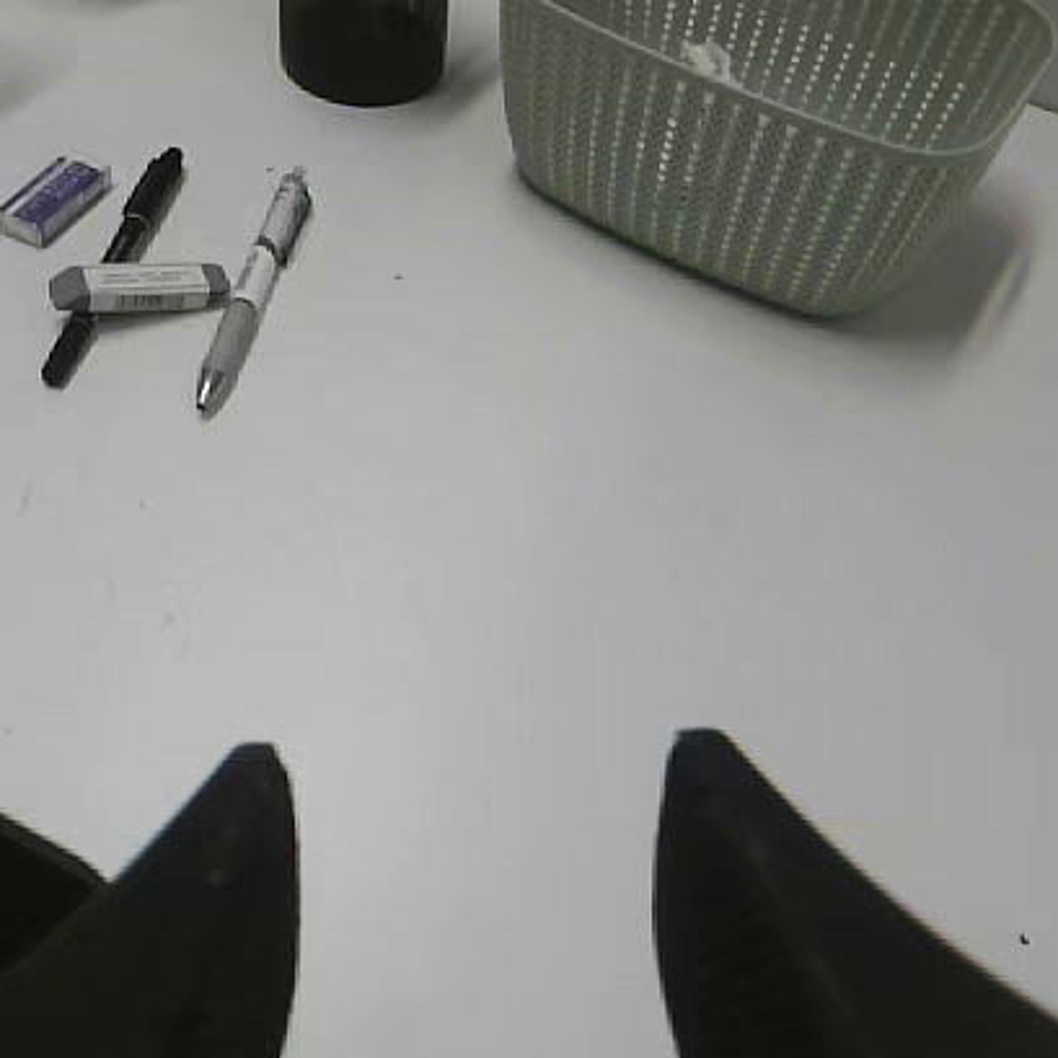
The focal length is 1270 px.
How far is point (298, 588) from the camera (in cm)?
40.7
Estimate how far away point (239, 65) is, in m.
0.587
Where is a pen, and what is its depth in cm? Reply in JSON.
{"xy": [275, 244], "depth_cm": 49.7}
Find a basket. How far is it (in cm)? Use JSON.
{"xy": [787, 148], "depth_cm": 45.6}
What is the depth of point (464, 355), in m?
0.483
